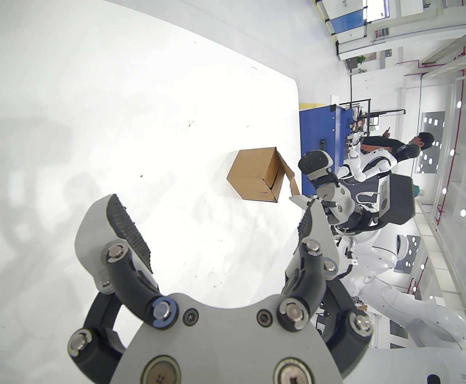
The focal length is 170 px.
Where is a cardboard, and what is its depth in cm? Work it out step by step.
Location: (257, 172)
Edges: (260, 148), (264, 201)
Apparent span = sqrt((264 - 260)^2 + (201 - 148)^2) = 53 px
Real span: about 10.6 cm
Distance = focal length * real span / apparent span = 170 * 10.6 / 53 = 34.0 cm
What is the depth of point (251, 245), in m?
0.455
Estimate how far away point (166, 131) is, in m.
0.234
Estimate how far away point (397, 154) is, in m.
1.940
